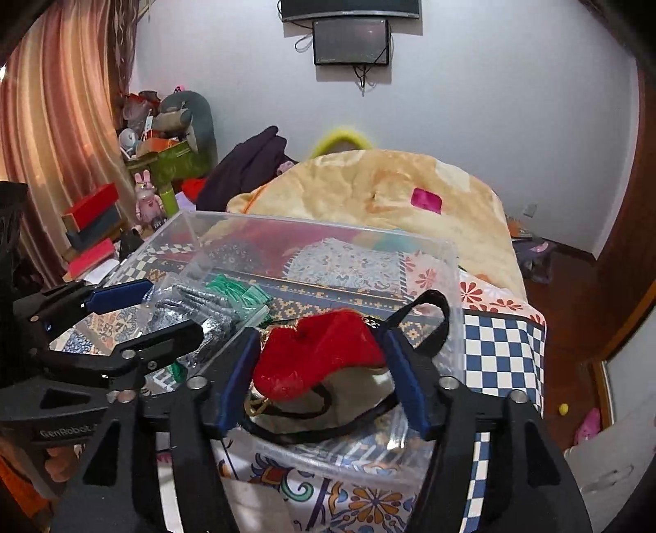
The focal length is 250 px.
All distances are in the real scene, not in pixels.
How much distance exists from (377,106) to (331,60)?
366mm

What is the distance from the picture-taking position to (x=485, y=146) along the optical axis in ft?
3.63

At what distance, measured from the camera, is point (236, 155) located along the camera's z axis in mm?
829

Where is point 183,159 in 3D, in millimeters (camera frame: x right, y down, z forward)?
(-878, -724, 1335)

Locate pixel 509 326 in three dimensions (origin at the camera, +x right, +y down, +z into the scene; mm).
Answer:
(178, 51, 188)

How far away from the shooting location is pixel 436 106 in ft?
3.48

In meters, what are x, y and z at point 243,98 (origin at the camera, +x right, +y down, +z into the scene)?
(-0.491, -1.104, 1.277)

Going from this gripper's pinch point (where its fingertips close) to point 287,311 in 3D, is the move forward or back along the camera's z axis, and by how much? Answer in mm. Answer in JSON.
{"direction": "forward", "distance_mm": 97}

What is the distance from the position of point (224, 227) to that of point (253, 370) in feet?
0.54

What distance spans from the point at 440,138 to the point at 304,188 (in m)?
1.01

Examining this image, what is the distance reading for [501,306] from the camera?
22.5 centimetres

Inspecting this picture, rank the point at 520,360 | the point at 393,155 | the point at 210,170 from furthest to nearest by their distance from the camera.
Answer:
1. the point at 210,170
2. the point at 393,155
3. the point at 520,360

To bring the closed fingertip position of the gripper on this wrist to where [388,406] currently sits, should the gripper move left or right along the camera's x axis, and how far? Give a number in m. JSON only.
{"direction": "right", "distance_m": 0.037}

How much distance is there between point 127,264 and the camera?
17.3 cm

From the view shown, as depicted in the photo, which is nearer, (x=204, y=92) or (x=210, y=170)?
(x=204, y=92)

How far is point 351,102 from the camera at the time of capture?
1.18m

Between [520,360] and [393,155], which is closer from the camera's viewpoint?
[520,360]

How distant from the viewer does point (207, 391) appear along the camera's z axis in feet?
0.23

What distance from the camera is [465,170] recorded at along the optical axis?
124.4cm

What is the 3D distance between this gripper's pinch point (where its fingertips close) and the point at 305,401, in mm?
64

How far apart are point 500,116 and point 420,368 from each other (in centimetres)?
158.2

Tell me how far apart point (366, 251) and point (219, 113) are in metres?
1.73

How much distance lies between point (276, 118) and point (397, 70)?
0.78 metres

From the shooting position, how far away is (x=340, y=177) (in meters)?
0.69

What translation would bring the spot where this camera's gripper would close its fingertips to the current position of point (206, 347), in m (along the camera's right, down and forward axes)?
(-0.076, 0.012, 0.019)

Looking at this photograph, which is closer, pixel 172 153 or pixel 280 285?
pixel 280 285

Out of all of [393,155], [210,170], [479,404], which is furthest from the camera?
[210,170]
